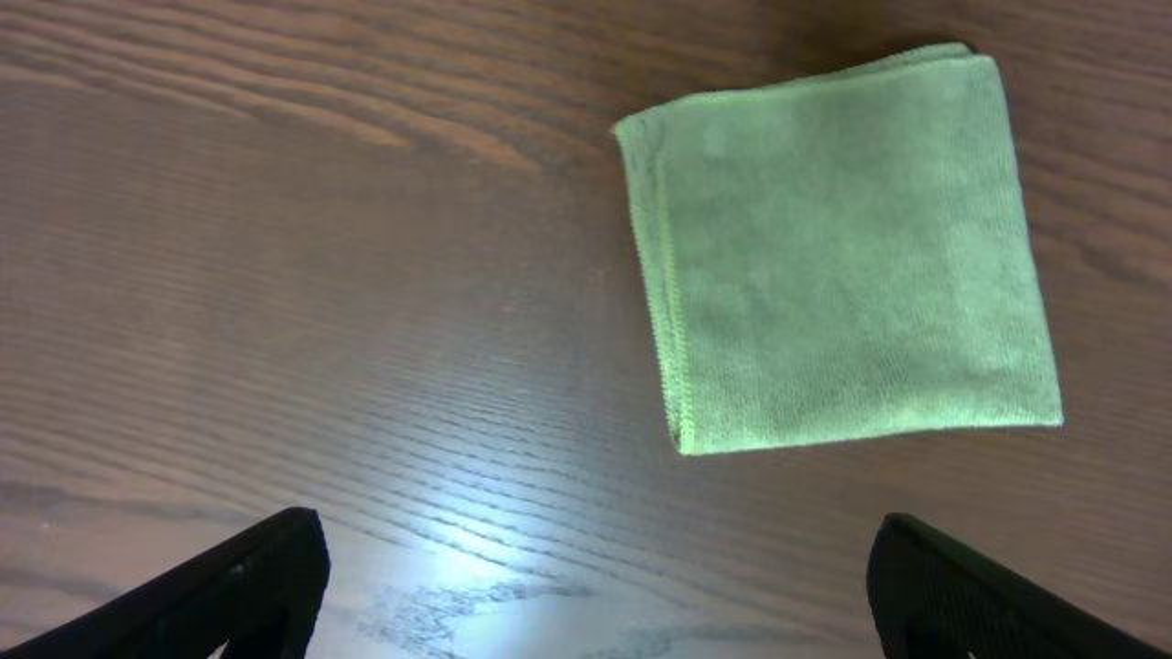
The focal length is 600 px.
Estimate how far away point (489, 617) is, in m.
0.271
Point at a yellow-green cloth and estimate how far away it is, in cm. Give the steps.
Pixel: (828, 216)
Edge pixels: (649, 297), (1026, 229)
Apparent span = sqrt((1026 - 649)^2 + (297 - 229)^2) = 383 px
Actual span: about 14.9 cm
Distance = focal length * actual span / apparent span = 600 * 14.9 / 383 = 23.3 cm
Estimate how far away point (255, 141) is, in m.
0.272
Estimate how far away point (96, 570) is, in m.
0.279
